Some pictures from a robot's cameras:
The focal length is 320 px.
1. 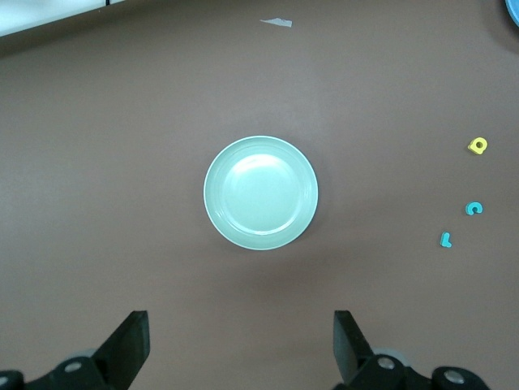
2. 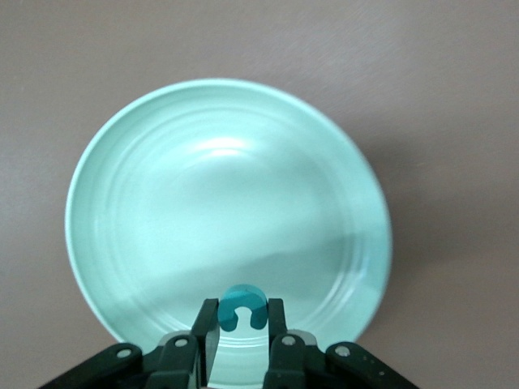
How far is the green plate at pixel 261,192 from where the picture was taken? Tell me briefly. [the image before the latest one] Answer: 0.561 m or so.
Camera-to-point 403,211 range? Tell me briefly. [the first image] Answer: Estimated at 0.555 m.
